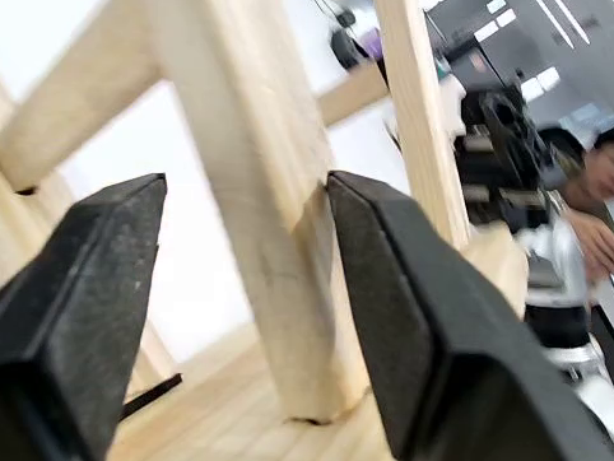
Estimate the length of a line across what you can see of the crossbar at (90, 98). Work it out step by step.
True size ≈ 2.7 cm
Edge pixels: (53, 66), (112, 118)
Size in pixels = sqrt((112 - 53)^2 + (118 - 66)^2) = 79 px
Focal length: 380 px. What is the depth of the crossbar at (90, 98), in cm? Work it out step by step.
Depth = focal length * true size / size in pixels = 380 * 2.7 / 79 = 13.0 cm
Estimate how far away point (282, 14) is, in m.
0.11
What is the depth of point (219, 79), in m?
0.09
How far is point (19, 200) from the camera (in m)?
0.17
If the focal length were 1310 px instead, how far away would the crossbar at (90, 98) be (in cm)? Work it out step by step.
Depth = focal length * true size / size in pixels = 1310 * 2.7 / 79 = 44.8 cm
